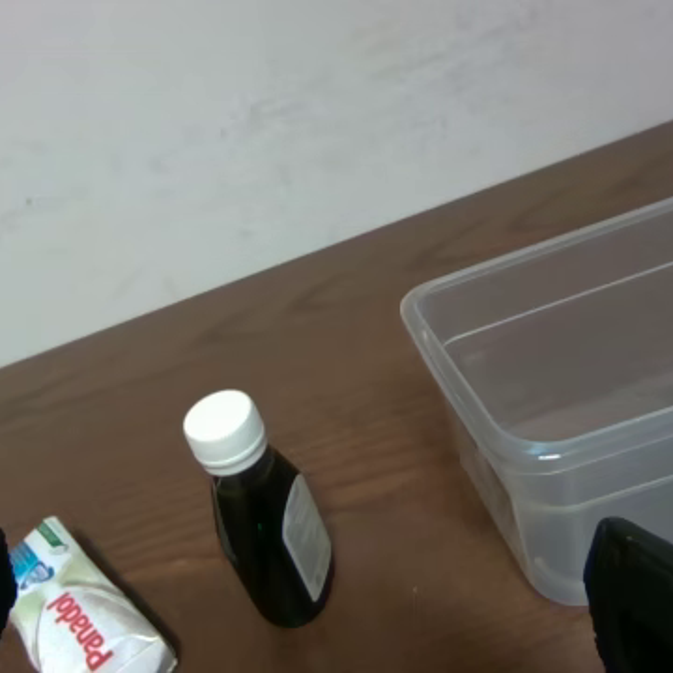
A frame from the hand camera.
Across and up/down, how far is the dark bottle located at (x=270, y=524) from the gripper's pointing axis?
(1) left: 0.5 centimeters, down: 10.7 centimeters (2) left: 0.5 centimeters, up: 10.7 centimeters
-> (1) left: 0.5 centimeters, down: 10.7 centimeters
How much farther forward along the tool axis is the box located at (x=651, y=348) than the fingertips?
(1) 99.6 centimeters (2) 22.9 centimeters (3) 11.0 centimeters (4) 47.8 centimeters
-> (2) 22.9 centimeters
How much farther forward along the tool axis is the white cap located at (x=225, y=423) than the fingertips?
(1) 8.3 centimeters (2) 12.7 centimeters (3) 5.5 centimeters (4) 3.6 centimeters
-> (2) 12.7 centimeters
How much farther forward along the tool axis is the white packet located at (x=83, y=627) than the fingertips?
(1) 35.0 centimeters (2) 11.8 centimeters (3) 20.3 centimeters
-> (2) 11.8 centimeters
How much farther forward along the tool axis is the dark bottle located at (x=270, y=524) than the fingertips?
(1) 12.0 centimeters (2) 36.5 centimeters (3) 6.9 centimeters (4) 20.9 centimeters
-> (1) 12.0 centimeters
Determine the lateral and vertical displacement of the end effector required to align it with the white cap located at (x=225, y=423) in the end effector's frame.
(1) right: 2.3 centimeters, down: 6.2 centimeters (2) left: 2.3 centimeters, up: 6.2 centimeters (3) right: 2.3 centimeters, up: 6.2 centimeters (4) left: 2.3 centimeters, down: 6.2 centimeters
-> (4) left: 2.3 centimeters, down: 6.2 centimeters
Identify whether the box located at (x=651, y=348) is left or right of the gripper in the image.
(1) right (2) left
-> (1) right
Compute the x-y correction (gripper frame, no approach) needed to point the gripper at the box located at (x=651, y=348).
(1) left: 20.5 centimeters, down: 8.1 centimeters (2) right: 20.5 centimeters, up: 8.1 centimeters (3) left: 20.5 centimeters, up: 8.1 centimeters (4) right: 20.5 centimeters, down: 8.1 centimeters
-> (4) right: 20.5 centimeters, down: 8.1 centimeters
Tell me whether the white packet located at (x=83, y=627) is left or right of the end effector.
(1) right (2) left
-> (2) left
